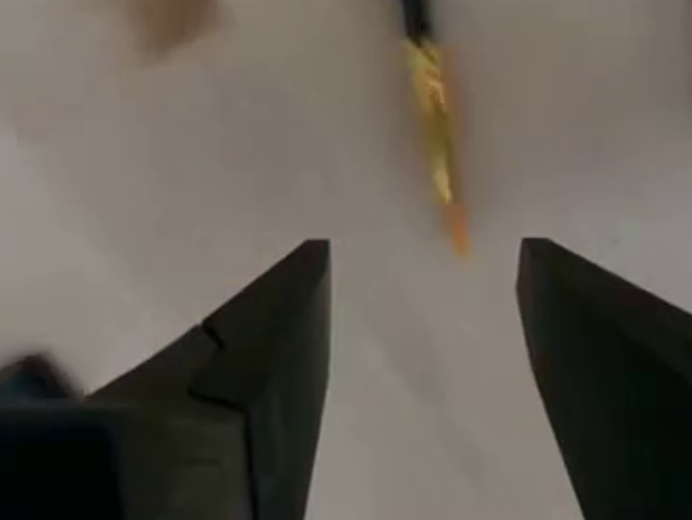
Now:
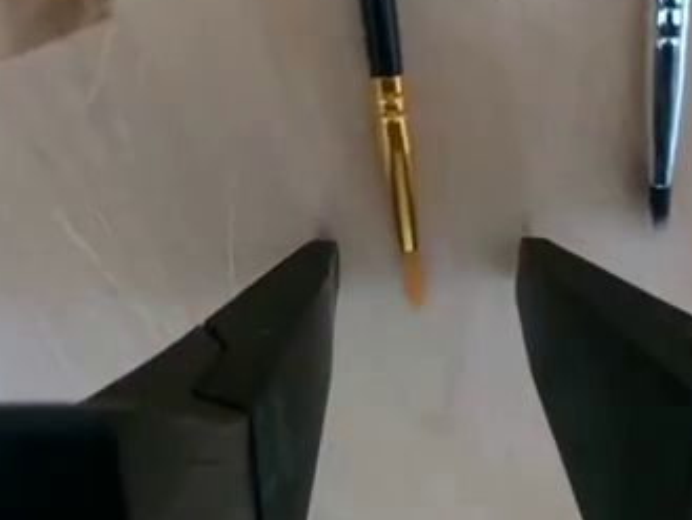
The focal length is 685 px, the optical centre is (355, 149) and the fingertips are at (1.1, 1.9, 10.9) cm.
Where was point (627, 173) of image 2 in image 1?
out of view
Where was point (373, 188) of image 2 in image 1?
[419, 145]
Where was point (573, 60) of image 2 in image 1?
out of view
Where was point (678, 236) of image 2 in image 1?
out of view
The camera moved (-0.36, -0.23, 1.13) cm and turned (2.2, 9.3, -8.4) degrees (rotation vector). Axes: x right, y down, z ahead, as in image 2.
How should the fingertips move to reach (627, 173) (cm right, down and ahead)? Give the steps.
Same point in image 1: out of view, so can't triangulate
Depth ≈ 10.0 cm
Right of the camera = (x − centre x) × depth / focal length = (627 − 355) × 10.0 / 685 = 4.0 cm
Down from the camera = (y − centre y) × depth / focal length = (173 − 149) × 10.0 / 685 = 0.4 cm
Offset = (right, down, depth) − fingertips = (4.0, 0.4, 10.0) − (1.1, 1.9, 10.9) = (2.9, -1.5, -0.9) cm
Between the fingers? maybe
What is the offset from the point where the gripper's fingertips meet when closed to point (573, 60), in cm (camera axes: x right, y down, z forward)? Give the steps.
Same point in image 1: out of view, so can't triangulate
Depth ≈ 9.4 cm
Right of the camera = (x − centre x) × depth / focal length = (573 − 355) × 9.4 / 685 = 3.0 cm
Down from the camera = (y − centre y) × depth / focal length = (60 − 149) × 9.4 / 685 = -1.2 cm
Offset = (right, down, depth) − fingertips = (3.0, -1.2, 9.4) − (1.1, 1.9, 10.9) = (1.9, -3.1, -1.5) cm
Between the fingers? no
